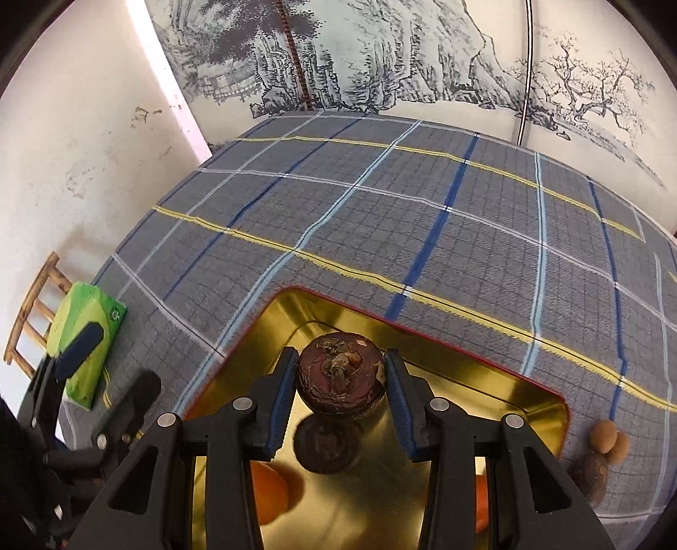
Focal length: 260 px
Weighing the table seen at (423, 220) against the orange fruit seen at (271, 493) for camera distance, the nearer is the orange fruit.
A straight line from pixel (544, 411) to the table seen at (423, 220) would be 19cm long.
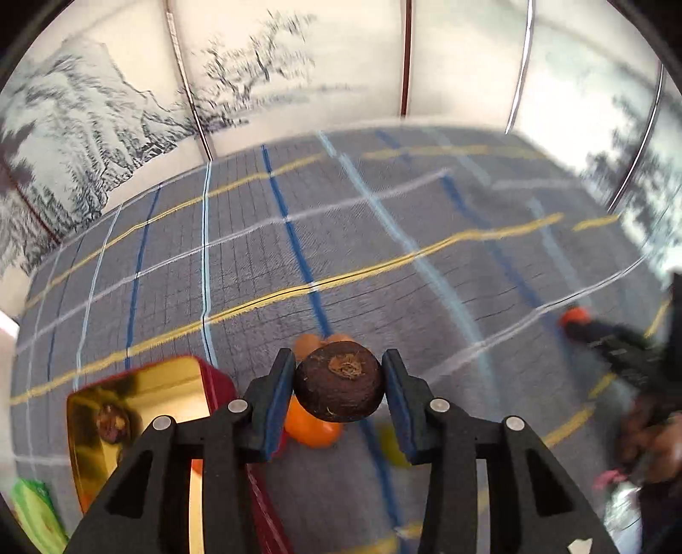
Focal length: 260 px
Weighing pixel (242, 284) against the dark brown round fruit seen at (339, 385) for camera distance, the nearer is the dark brown round fruit seen at (339, 385).
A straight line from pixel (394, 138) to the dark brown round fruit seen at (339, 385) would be 45cm long.
